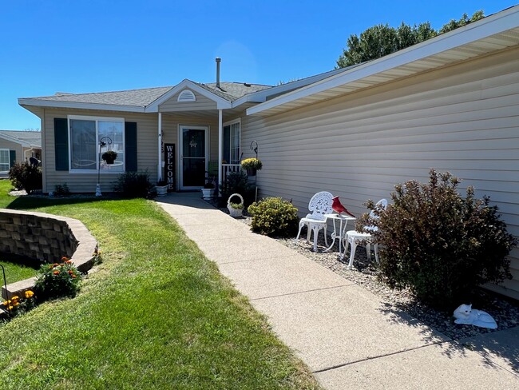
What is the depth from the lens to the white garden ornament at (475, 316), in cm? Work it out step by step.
Edge pixels: (452, 315), (496, 322)
Real size across the line of sight ≈ 39.6 cm
Size in the image = √((496 - 452)² + (322 - 315)²) = 45 px
Focal length ≈ 340 px
Depth = focal length · real size / size in the image = 340 · 39.6 / 45 = 299.2 cm
